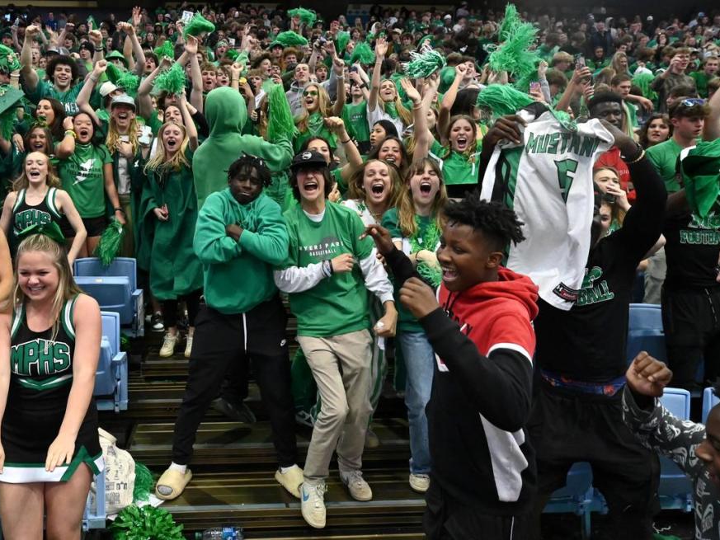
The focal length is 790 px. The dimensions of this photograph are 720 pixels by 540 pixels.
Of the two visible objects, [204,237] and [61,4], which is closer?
[204,237]

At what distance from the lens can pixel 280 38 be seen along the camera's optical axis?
11.0m

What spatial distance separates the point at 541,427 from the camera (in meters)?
3.40

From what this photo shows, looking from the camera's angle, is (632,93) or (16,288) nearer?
(16,288)

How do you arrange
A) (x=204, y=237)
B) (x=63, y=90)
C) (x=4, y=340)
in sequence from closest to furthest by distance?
(x=4, y=340) < (x=204, y=237) < (x=63, y=90)

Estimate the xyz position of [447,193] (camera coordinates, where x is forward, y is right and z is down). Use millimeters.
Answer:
(5159, 568, -498)

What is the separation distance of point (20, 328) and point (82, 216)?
9.63ft

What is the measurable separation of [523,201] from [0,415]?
2347 millimetres

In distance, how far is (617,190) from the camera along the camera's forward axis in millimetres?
3805

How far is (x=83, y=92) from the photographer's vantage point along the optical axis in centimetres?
693

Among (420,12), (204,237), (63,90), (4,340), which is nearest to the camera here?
(4,340)

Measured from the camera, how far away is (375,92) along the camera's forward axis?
7266 millimetres

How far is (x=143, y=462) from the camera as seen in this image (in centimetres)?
466

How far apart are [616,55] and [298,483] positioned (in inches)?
295

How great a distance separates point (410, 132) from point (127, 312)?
2.93 metres

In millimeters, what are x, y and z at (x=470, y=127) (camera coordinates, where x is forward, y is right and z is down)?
(5566, 774, -999)

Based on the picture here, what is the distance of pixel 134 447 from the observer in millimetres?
4759

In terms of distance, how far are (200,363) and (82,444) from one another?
1010 millimetres

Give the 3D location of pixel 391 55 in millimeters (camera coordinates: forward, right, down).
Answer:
(12643, 499, -3413)

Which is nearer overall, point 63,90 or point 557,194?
point 557,194

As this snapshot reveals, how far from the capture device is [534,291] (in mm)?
2628

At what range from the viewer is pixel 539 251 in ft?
11.1

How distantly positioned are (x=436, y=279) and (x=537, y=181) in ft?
3.23
